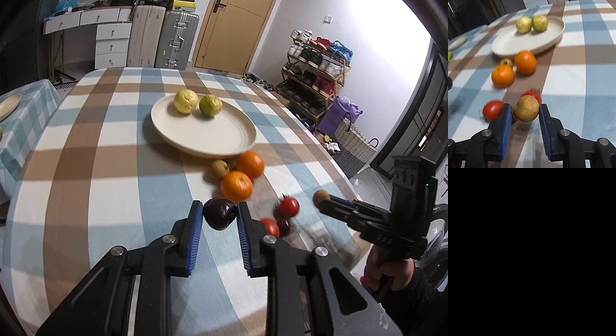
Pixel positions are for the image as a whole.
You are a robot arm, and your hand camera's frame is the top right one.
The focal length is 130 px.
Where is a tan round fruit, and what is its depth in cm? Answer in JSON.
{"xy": [526, 109], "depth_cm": 11.7}
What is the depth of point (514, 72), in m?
0.260
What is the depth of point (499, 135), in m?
0.072
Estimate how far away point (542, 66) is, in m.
0.244
